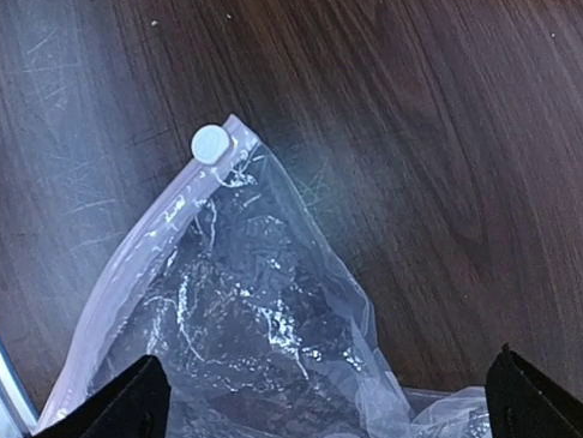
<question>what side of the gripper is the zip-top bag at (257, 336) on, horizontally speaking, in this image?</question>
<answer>left</answer>
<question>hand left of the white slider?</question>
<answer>no</answer>
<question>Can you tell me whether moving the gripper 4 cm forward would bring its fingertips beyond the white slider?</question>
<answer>no</answer>
